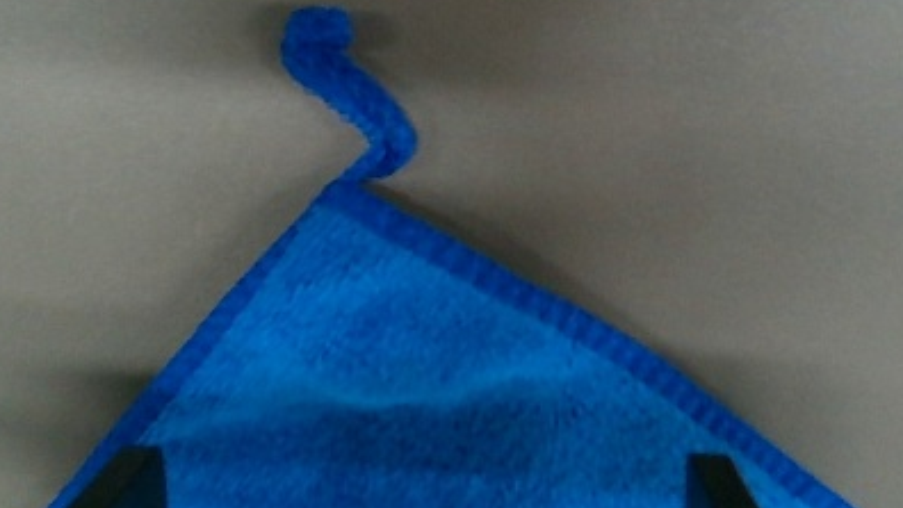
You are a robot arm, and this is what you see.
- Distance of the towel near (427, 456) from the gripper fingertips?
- 0.3 centimeters
